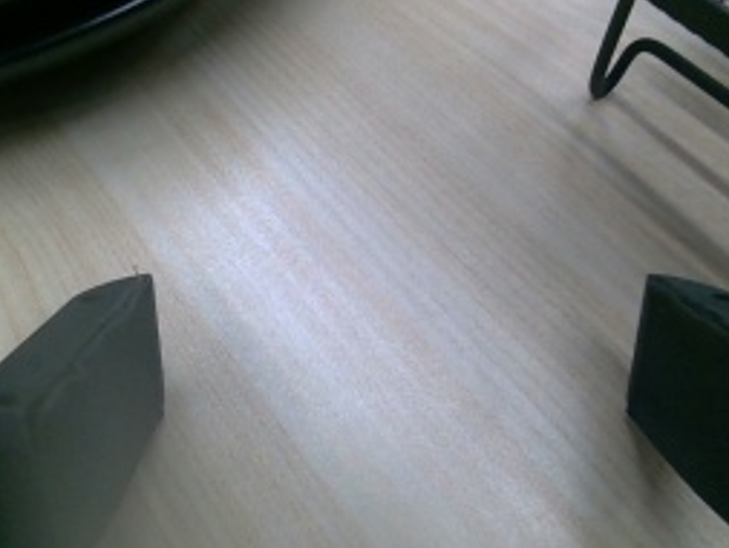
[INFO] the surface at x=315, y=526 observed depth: 94 mm
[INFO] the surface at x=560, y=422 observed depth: 103 mm
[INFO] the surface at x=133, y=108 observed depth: 133 mm
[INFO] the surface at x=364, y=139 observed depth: 130 mm
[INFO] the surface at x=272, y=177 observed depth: 125 mm
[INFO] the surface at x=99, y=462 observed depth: 69 mm
